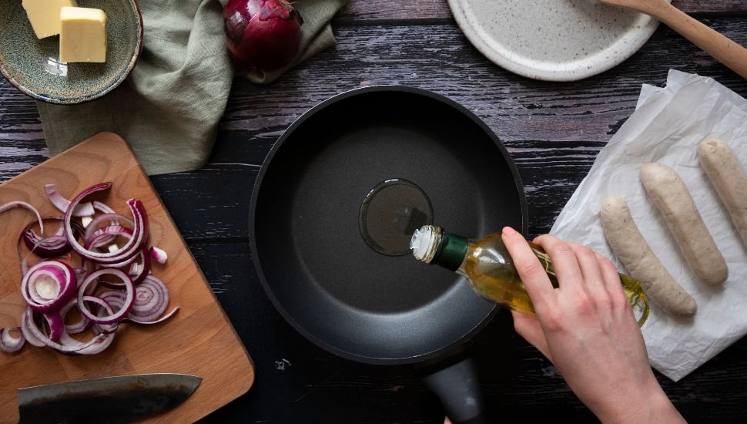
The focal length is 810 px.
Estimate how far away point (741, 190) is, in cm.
80.9
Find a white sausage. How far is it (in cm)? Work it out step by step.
Pixel: (684, 222)
Opposite edges: (650, 163), (719, 284)
Size in pixels = √((719 - 650)² + (284 - 163)²) = 139 px
True size ≈ 13.9 cm
Distance = focal length · true size / size in pixels = 810 · 13.9 / 139 = 81.0 cm
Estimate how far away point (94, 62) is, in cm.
76.9
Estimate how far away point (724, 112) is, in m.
0.835
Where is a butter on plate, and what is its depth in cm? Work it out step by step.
Pixel: (82, 35)
Opposite edges: (81, 8), (84, 61)
Size in pixels = √((84 - 81)² + (61 - 8)²) = 53 px
True size ≈ 5.0 cm
Distance = focal length · true size / size in pixels = 810 · 5.0 / 53 = 76.4 cm
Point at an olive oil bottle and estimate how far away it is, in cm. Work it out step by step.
Pixel: (500, 269)
Opposite edges: (410, 243), (648, 308)
Size in pixels = √((648 - 410)² + (308 - 243)²) = 247 px
True size ≈ 20.4 cm
Distance = focal length · true size / size in pixels = 810 · 20.4 / 247 = 66.9 cm
